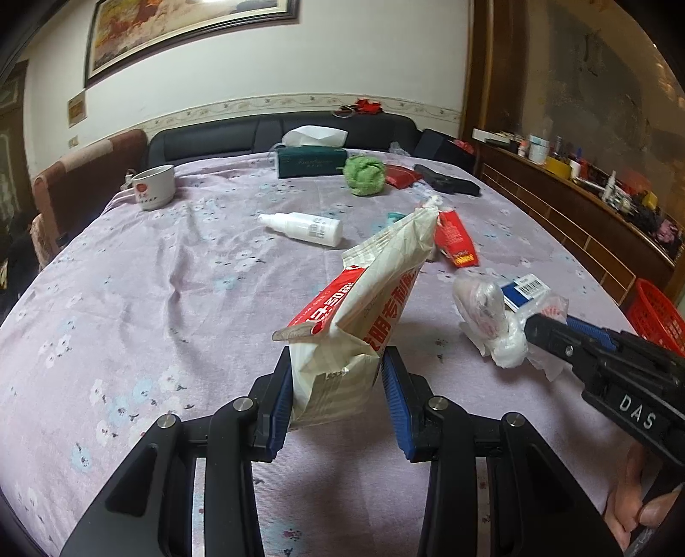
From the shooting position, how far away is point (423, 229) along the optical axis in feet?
0.396

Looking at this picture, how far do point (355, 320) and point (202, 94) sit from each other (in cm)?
201.3

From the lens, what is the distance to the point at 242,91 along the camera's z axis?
1.310m

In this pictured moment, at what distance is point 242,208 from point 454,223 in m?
0.292

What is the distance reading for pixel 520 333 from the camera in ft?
0.435

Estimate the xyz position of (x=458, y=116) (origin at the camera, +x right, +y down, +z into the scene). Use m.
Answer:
(0.840, -1.210, 1.467)

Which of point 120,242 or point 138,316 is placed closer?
point 138,316

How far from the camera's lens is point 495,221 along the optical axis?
1.270ft

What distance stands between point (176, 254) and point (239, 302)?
11.8 cm

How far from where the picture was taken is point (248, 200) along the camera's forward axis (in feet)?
1.264

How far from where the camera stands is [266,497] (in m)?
0.096

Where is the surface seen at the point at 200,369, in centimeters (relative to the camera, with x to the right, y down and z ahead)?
(-9.4, 5.6, 15.0)

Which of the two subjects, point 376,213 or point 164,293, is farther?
point 376,213

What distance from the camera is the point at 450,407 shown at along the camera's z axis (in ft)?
0.242

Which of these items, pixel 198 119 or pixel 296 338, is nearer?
pixel 296 338

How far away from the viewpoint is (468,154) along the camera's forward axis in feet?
3.835

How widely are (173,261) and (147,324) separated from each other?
90mm

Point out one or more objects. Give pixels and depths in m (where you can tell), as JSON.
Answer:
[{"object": "paper bag", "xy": [364, 308], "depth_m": 0.103}, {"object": "red basket", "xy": [657, 317]}, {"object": "table", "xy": [150, 300], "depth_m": 0.196}]
